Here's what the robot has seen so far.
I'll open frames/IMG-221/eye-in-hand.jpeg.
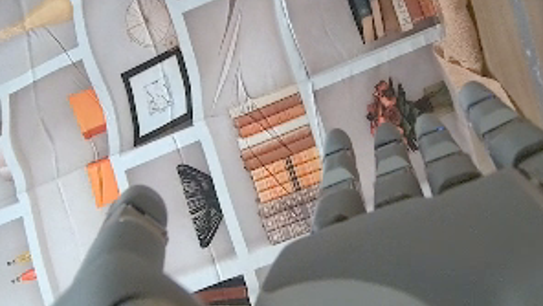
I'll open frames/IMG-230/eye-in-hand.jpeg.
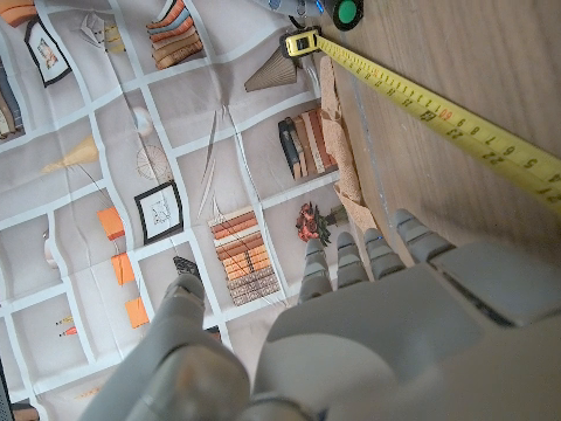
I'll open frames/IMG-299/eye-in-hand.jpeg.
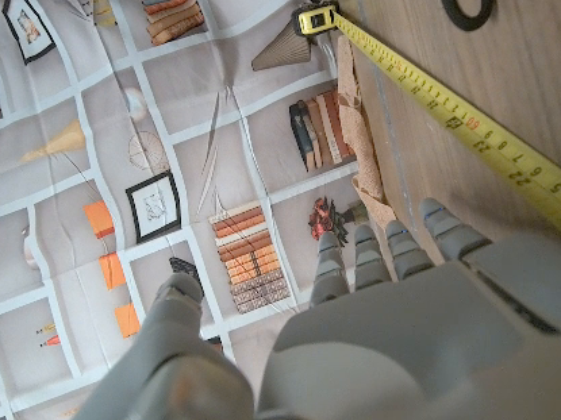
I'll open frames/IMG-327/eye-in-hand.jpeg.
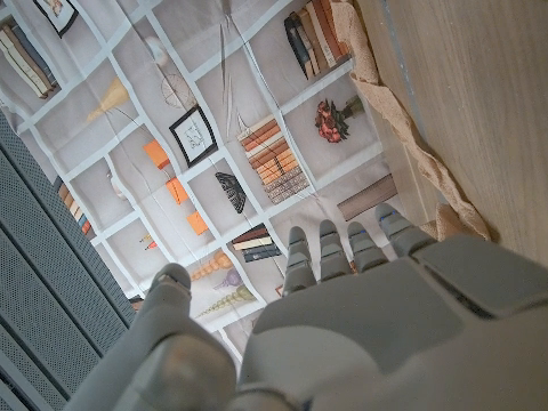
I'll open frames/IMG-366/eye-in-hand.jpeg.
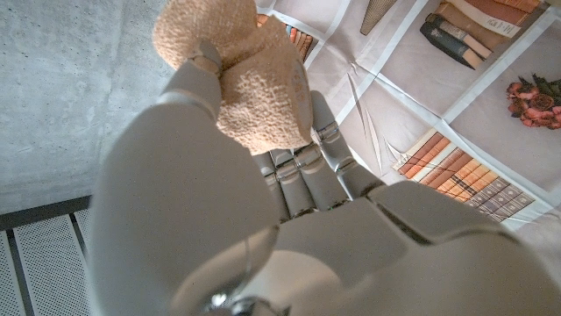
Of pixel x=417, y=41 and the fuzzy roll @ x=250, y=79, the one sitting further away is pixel x=417, y=41.
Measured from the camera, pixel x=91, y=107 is 85.0 centimeters away.
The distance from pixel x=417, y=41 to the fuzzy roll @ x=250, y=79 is 44.3 centimeters.
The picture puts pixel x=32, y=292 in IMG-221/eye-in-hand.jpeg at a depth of 69.6 centimeters.
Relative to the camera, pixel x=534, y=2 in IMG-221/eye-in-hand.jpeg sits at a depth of 22.6 centimeters.
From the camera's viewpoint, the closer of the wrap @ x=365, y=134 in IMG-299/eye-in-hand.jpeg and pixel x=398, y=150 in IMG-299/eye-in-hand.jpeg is pixel x=398, y=150 in IMG-299/eye-in-hand.jpeg.
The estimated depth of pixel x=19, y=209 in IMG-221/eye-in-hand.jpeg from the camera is 69.4 centimeters.
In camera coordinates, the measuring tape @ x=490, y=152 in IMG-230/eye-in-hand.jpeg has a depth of 9.8 centimeters.
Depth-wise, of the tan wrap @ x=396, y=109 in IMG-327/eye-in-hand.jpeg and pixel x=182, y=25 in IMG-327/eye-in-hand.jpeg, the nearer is the tan wrap @ x=396, y=109 in IMG-327/eye-in-hand.jpeg.
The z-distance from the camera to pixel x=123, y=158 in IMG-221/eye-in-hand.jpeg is 64.1 centimeters.
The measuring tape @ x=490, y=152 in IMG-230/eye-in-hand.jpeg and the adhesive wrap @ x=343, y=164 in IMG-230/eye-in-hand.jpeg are 30.6 centimeters apart.
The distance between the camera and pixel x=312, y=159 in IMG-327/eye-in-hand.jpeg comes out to 62.8 centimeters.
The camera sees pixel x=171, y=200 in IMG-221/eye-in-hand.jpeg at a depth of 62.8 centimeters.
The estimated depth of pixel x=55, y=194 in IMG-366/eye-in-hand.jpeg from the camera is 103.0 centimeters.
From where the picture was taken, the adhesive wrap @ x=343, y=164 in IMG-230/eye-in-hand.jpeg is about 40.0 centimeters away.
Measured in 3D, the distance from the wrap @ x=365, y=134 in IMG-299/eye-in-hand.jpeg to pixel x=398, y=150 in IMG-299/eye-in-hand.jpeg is 12.1 centimeters.
